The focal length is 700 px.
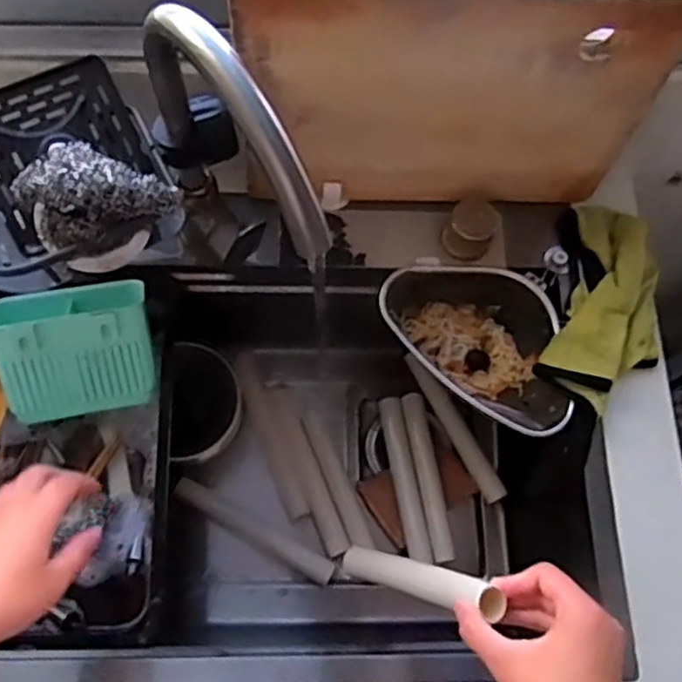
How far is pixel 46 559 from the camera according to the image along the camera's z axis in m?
0.43

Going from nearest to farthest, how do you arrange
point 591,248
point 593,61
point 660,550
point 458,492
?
point 593,61 < point 660,550 < point 591,248 < point 458,492

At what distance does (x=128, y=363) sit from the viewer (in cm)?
64.8

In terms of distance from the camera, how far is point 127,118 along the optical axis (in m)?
0.56

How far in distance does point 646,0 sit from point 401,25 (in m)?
0.17

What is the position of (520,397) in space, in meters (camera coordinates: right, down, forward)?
(0.186, 0.059, 0.726)

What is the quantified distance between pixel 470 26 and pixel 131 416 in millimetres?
472

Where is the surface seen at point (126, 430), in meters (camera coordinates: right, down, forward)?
(-0.215, 0.090, 0.692)

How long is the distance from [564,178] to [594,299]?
0.408 ft

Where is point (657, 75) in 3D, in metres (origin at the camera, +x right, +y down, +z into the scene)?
(0.255, -0.215, 0.570)

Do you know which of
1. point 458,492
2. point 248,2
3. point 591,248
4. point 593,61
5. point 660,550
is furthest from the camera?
point 458,492

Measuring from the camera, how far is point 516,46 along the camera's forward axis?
0.54 meters

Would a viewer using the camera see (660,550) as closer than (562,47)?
No

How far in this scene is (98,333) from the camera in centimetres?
62.2

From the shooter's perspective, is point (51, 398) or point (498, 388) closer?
point (51, 398)

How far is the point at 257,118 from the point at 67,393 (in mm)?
390

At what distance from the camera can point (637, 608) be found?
60.5cm

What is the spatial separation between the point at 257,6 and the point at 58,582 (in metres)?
0.42

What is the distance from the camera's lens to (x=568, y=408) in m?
0.66

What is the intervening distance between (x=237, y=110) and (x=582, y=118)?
360 mm

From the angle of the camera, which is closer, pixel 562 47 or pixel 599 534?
pixel 562 47

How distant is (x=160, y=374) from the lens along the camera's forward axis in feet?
2.23

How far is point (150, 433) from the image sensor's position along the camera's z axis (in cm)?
68.0
